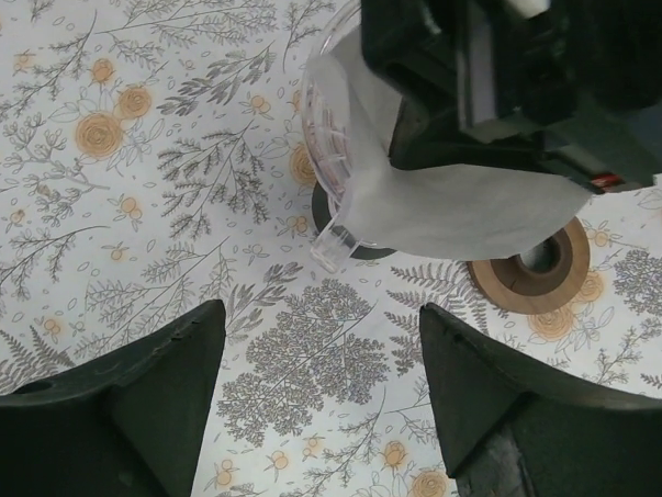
* **the spot at pixel [552, 404] depth value:** 6.4 centimetres
* **the spot at pixel [166, 391] or the spot at pixel [486, 102] in front:** the spot at pixel [486, 102]
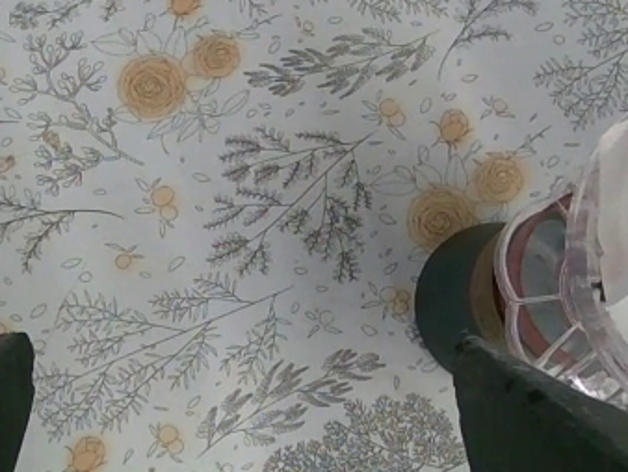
* **the spot at pixel [420, 246] depth value:** 41.3 centimetres
* **the spot at pixel [513, 231] or the spot at pixel [612, 67] in front:** the spot at pixel [513, 231]
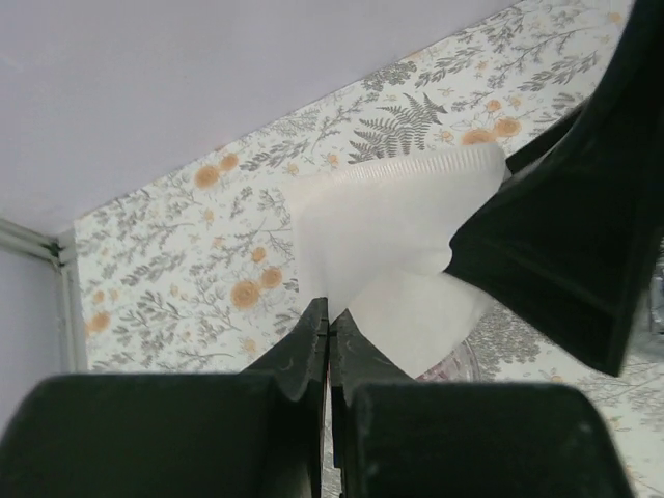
* **the spot at pixel [610, 111] depth value:** 8.4 centimetres
* **the spot at pixel [627, 332] or the spot at pixel [499, 106] in front:** the spot at pixel [627, 332]
